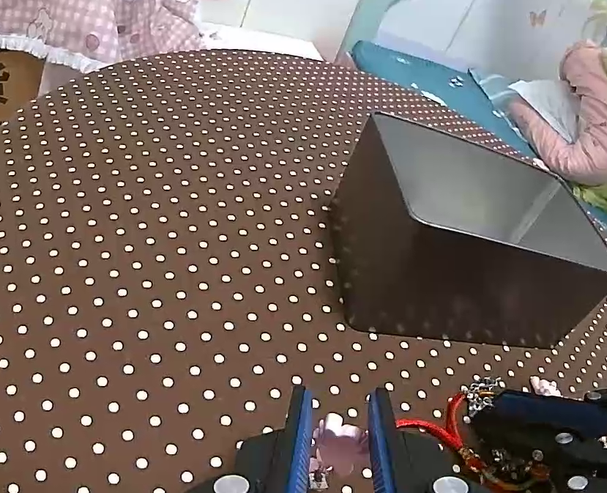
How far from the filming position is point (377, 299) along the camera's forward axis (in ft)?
0.642

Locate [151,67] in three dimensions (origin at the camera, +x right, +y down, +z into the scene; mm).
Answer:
(-133, -156, 352)

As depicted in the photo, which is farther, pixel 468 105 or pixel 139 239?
pixel 468 105

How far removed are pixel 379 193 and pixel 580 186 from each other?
1355mm

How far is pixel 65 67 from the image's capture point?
0.728 metres

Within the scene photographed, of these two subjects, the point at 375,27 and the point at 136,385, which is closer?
the point at 136,385

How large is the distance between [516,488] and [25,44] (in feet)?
3.232

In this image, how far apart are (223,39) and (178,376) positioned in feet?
4.556

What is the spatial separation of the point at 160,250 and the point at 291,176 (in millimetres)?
109

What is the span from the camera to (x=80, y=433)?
13.5 centimetres

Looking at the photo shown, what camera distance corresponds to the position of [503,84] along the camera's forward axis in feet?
5.313

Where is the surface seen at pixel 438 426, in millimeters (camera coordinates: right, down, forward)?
(59, 79, 179)

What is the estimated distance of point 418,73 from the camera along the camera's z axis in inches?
59.36

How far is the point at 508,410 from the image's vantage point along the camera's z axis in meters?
0.173

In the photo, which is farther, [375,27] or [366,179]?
[375,27]

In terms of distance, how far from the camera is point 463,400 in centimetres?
19.7

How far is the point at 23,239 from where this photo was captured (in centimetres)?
18.8

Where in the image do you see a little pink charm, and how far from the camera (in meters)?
(339, 444), 0.113 meters
